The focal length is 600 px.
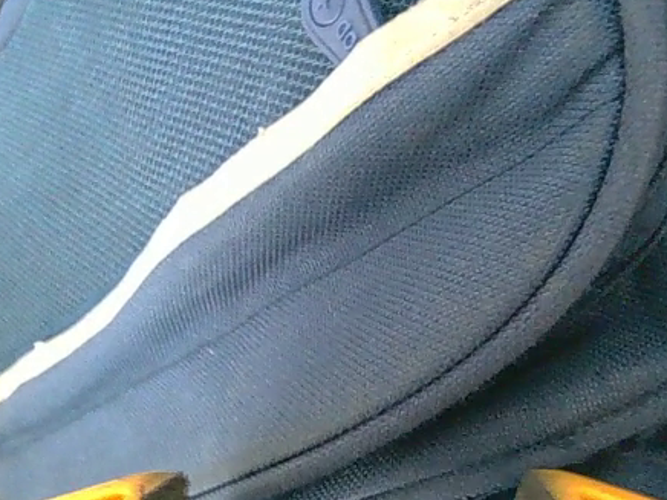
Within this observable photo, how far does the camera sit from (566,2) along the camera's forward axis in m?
0.080

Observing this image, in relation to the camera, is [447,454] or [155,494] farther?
[447,454]

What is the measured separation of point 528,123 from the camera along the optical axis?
0.282 feet

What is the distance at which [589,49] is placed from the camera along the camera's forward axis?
0.080 metres

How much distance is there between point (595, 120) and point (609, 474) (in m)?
0.058

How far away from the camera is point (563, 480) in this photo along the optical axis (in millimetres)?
83

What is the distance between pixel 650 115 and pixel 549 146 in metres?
0.013

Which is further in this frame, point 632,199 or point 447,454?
point 447,454

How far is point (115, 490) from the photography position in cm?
8.2

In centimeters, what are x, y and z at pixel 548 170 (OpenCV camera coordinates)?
(3.0, -1.1, 8.5)

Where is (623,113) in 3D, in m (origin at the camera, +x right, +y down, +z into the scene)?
(0.038, -0.018, 0.079)

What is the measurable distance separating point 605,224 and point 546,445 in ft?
0.126

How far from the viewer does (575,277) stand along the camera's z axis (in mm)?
83

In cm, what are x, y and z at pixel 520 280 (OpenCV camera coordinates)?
(2.7, 0.4, 8.6)

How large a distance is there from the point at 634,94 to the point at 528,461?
0.192 feet

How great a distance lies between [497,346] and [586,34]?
4.4 cm

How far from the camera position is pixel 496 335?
0.089 meters

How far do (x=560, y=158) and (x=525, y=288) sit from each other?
1.9cm

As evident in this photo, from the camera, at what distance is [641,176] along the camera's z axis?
3.09 inches

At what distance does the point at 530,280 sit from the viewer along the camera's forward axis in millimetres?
85
